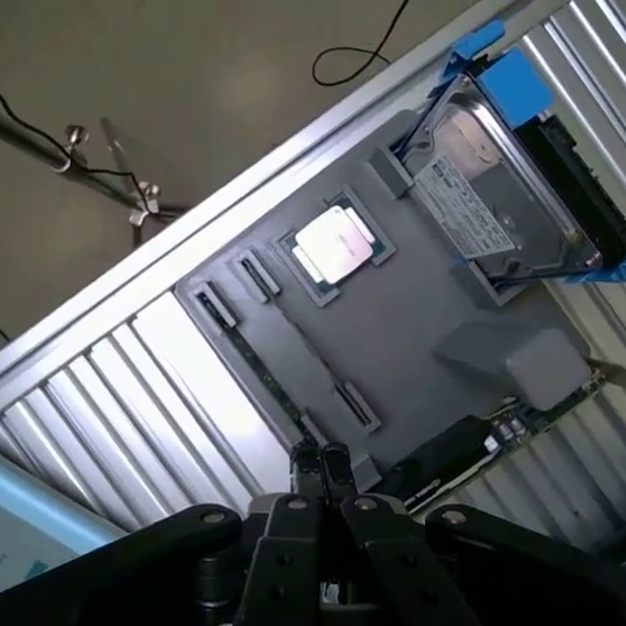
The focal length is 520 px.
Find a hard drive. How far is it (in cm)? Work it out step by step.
Location: (521, 208)
Endpoints: (438, 99), (577, 273)
Size in the image = sqrt((577 - 438)**2 + (273 - 99)**2) = 223 px
True size ~ 10.1 cm
Depth = focal length * true size / size in the image = 520 * 10.1 / 223 = 23.6 cm
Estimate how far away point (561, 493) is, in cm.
36.1
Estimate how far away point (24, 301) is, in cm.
121.6
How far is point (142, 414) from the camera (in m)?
0.36
